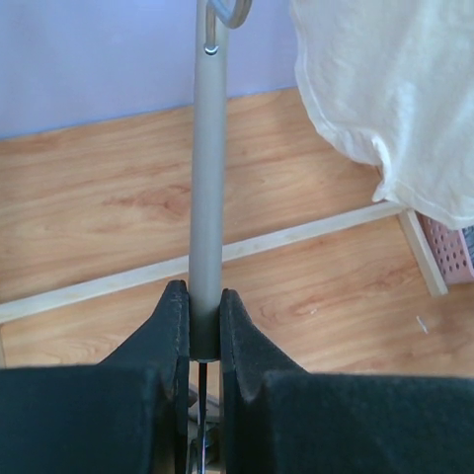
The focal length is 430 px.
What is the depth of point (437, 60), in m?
0.29
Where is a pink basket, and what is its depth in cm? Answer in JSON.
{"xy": [446, 242], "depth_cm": 57.7}
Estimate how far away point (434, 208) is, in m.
0.39
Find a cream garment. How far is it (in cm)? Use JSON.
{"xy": [461, 91], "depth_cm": 29.7}
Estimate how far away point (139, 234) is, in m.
0.59
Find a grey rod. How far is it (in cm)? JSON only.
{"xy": [211, 64], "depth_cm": 12.9}
